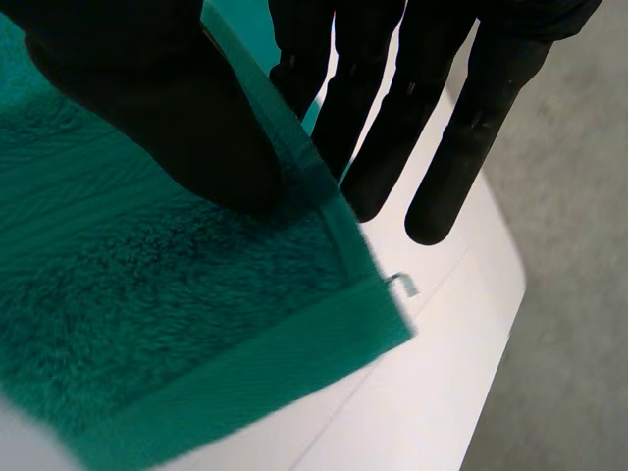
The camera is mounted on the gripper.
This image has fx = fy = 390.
farther from camera (the spot at pixel (24, 434) vs the spot at pixel (444, 280)) - The spot at pixel (444, 280).
sensor-to-spot at pixel (430, 362) distance - 34 cm.
the spot at pixel (585, 120) camera range - 51 cm.
nearer of the spot at pixel (570, 412) and the spot at pixel (328, 406) - The spot at pixel (328, 406).
camera-to-spot at pixel (520, 349) distance - 66 cm.
real distance the spot at pixel (585, 120) to the spot at pixel (444, 280) - 32 cm.
